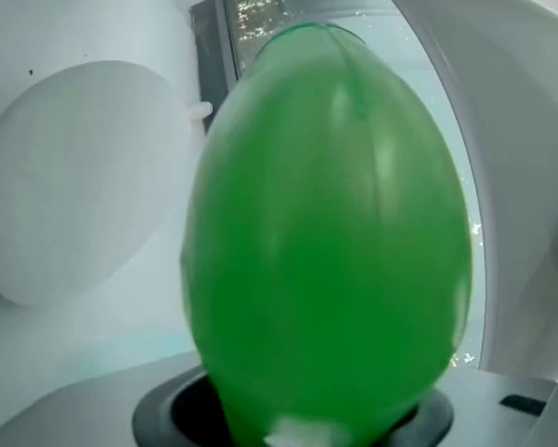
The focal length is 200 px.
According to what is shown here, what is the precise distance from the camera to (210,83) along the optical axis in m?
0.312

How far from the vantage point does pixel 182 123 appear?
24.9cm

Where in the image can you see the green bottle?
(327, 241)

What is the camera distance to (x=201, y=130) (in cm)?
28.8

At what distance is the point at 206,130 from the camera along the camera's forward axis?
29.8 cm

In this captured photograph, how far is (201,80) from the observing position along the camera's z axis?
0.999ft

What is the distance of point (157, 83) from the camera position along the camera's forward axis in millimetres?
204
